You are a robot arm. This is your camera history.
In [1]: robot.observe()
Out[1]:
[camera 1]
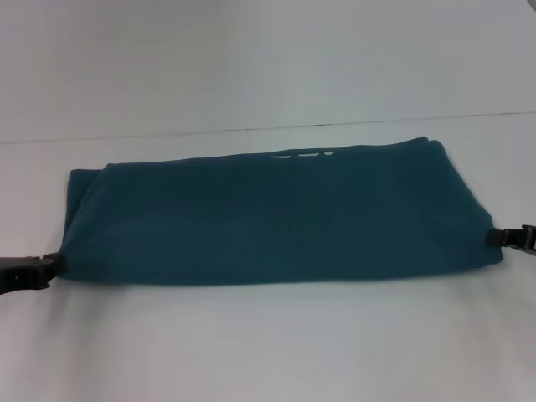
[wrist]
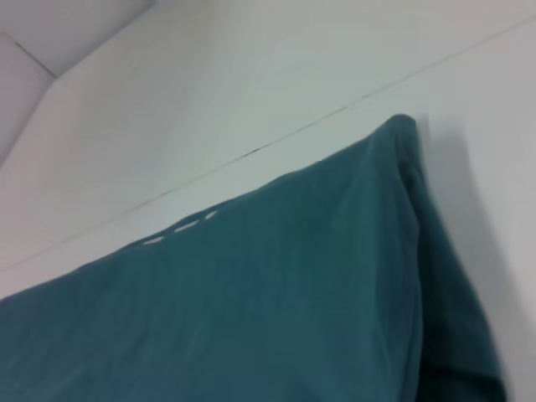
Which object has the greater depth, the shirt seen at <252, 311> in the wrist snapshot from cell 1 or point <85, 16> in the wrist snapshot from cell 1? point <85, 16> in the wrist snapshot from cell 1
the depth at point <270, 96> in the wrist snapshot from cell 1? 49.3 centimeters
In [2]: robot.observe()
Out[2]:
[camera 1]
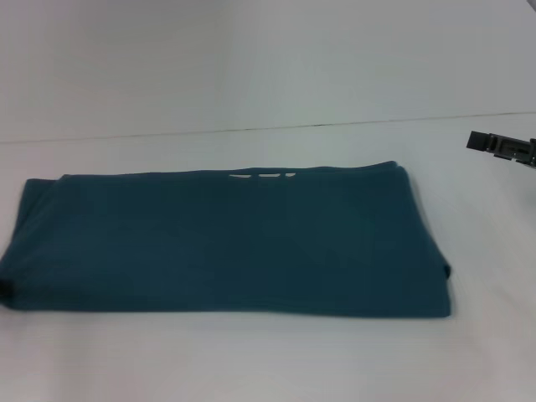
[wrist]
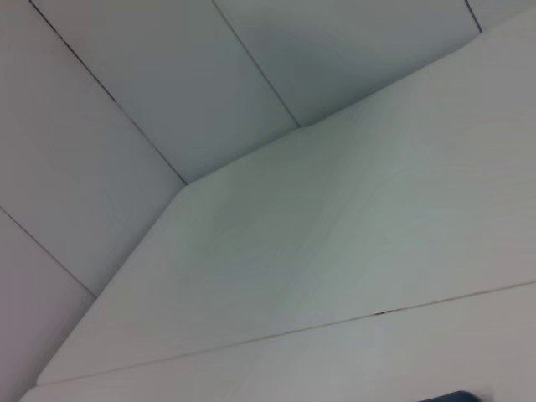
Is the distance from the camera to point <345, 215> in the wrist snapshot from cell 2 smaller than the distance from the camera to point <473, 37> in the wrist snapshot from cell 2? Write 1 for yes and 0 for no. 1
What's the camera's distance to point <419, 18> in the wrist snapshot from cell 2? 84.7 centimeters
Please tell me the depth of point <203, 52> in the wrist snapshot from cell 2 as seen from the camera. 102.5 centimeters
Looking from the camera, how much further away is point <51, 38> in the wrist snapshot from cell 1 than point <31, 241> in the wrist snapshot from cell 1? 42.7 centimeters
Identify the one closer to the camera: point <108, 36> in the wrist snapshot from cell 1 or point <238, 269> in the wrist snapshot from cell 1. point <238, 269> in the wrist snapshot from cell 1
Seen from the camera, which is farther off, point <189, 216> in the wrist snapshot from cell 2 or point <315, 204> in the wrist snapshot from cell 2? point <189, 216> in the wrist snapshot from cell 2
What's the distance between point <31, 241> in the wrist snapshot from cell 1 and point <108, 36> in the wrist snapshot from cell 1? 56.3 centimeters
